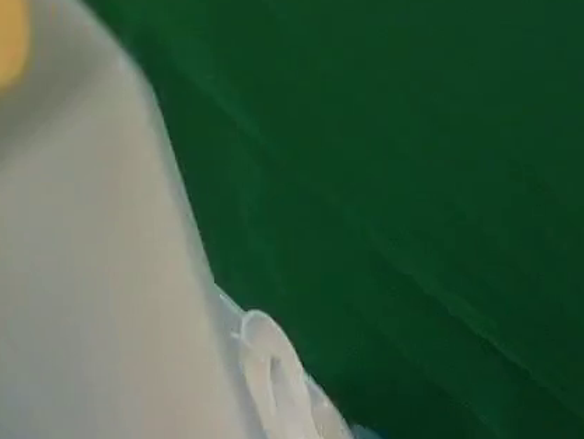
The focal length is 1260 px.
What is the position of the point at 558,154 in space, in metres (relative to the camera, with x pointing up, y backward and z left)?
(0.036, -0.738, -0.150)

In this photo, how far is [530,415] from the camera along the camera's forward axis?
82.0 cm

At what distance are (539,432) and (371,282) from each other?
160mm

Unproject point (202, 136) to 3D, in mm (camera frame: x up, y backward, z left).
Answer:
(47, -711, 50)

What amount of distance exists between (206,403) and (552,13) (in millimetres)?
375

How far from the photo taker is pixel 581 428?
2.703 ft

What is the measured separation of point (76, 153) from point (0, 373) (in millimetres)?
125

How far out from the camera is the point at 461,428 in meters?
0.823

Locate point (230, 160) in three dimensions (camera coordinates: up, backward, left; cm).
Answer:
(3.3, -71.9, 3.5)

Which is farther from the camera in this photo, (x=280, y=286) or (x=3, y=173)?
(x=280, y=286)

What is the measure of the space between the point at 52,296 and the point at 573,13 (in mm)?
345

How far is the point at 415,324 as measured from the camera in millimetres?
779

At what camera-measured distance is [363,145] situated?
72.5 cm

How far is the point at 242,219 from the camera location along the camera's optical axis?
0.738 metres

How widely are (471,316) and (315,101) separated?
17.2 cm

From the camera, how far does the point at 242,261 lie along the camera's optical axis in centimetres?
75.0

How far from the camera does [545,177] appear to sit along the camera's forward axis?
0.744 metres

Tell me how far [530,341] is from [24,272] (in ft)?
1.232

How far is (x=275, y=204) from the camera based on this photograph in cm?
73.5
